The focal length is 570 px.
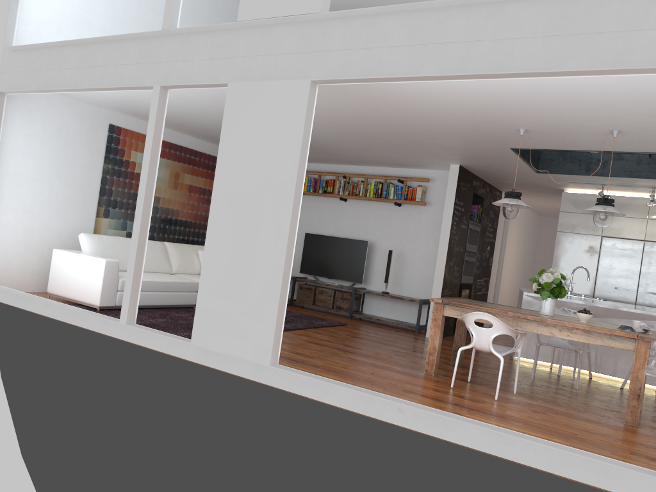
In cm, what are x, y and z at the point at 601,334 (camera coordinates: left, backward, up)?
(-228, -474, -74)

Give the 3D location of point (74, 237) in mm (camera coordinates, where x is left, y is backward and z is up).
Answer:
(3341, -7491, 114)

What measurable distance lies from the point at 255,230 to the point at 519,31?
2.24 meters

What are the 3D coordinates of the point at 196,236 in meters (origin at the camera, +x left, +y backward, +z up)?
(2.17, -9.39, 0.15)

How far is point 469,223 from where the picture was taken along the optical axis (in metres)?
8.77

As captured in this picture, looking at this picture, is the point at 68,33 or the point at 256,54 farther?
the point at 68,33

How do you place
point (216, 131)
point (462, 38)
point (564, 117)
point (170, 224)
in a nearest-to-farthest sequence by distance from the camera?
point (462, 38), point (564, 117), point (216, 131), point (170, 224)

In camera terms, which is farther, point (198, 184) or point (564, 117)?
point (198, 184)

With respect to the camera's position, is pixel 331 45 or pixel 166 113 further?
pixel 166 113

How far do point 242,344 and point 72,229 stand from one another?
14.1 ft

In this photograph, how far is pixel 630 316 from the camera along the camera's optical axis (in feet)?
21.5

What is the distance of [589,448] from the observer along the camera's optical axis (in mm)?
3781

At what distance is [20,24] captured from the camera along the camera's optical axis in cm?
657

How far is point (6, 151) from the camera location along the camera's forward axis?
6.61 metres

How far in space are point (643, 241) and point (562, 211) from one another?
3.94ft

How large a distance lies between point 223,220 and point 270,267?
591 mm

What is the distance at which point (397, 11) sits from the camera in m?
3.90

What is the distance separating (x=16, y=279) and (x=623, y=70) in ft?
22.1

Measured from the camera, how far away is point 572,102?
455 cm

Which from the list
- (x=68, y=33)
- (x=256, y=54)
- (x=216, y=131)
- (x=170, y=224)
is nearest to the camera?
(x=256, y=54)

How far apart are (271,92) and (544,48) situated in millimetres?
1944

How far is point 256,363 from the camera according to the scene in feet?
14.1

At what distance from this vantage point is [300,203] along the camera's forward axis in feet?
13.8
